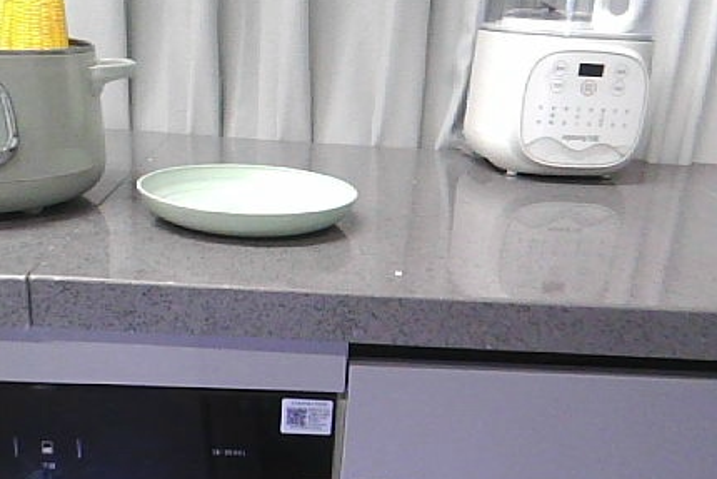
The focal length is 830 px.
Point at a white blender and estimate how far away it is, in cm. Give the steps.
Position in the image: (557, 95)
Endpoints: (474, 62), (647, 72)
Apparent size = sqrt((647 - 474)^2 + (72 - 62)^2) = 173 px
Actual size: about 20.7 cm
Depth = focal length * actual size / apparent size = 830 * 20.7 / 173 = 99.3 cm
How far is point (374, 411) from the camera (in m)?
0.640
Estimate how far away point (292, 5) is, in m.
1.103
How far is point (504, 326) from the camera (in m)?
0.610
